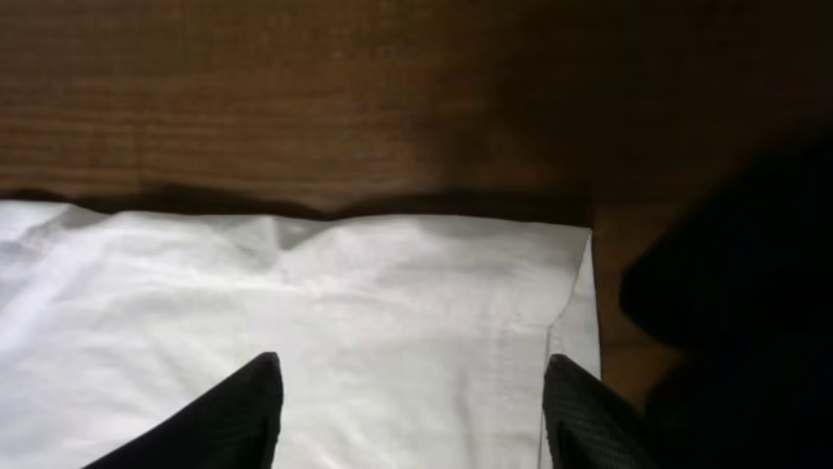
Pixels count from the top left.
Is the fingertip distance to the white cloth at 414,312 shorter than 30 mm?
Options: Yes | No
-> No
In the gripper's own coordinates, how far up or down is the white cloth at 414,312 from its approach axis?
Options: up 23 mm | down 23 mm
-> down 23 mm
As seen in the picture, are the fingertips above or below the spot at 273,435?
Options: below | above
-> above
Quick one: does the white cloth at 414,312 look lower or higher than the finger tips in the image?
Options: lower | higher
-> higher
